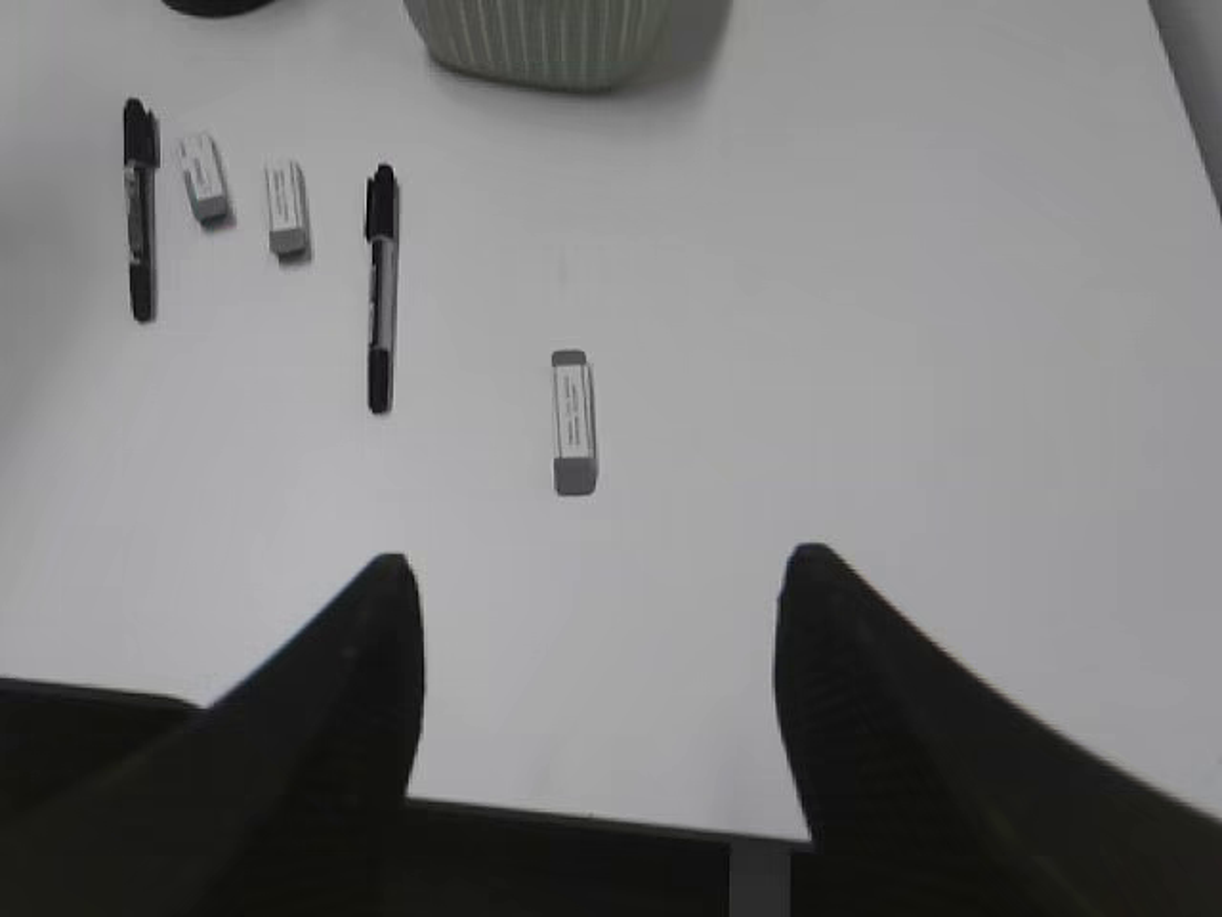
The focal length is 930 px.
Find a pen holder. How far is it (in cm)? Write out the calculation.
Pixel: (583, 46)
Edges: (428, 45), (653, 45)
Size in the image = 653 - 428 = 225 px
Actual size ≈ 11.9 cm
Depth = focal length × actual size / size in the image = 930 × 11.9 / 225 = 49.2 cm
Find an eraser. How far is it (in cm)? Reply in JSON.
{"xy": [287, 186], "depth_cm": 45.0}
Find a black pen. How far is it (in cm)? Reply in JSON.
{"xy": [138, 123], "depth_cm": 47.2}
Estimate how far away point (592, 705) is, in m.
0.334
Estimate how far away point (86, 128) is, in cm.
48.1
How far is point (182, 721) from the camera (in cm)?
33.1
